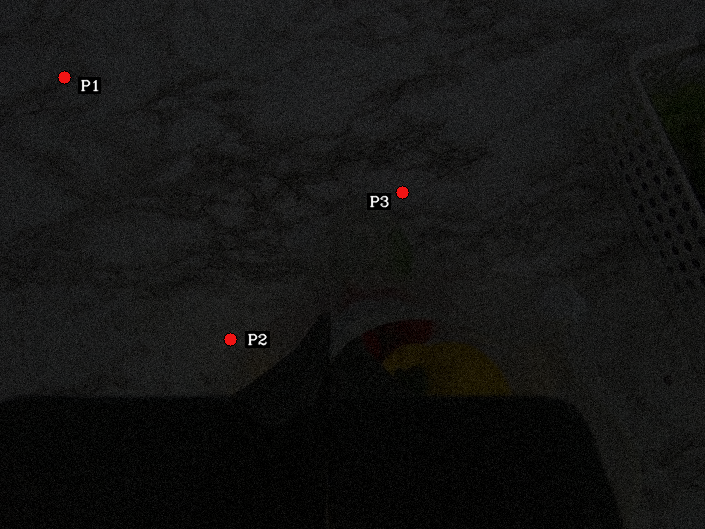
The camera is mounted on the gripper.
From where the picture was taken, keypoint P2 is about 15.1 in away.
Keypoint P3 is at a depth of 16.2 in.
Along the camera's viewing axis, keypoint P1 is 17.1 in out.
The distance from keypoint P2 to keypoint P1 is 12.7 in.
